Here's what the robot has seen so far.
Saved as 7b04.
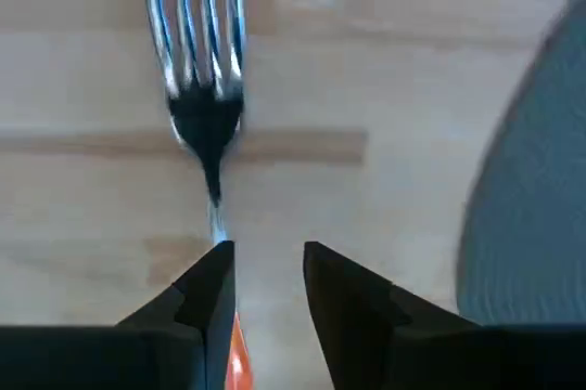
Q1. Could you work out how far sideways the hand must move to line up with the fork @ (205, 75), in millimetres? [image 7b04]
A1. Best guess: 22 millimeters to the left.

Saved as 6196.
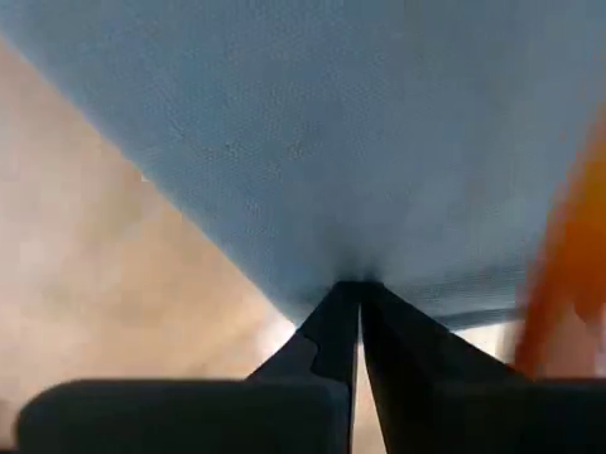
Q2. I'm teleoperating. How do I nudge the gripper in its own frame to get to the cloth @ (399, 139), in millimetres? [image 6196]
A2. Move the gripper 7 millimeters to the right, 43 millimeters up and 2 millimeters forward.

